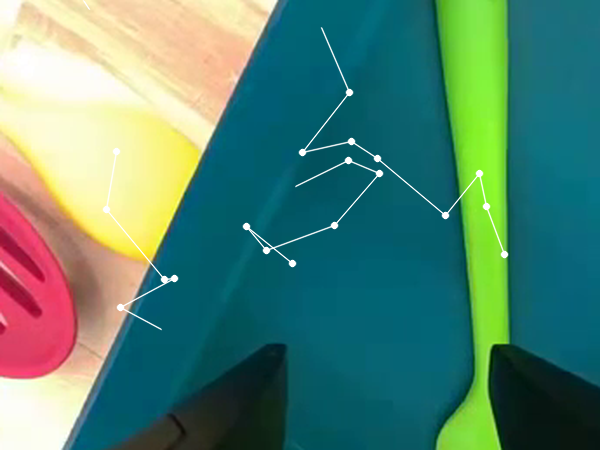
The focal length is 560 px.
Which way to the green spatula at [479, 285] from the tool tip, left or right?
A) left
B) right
B
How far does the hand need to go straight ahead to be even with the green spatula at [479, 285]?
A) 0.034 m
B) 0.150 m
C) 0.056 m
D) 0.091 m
C
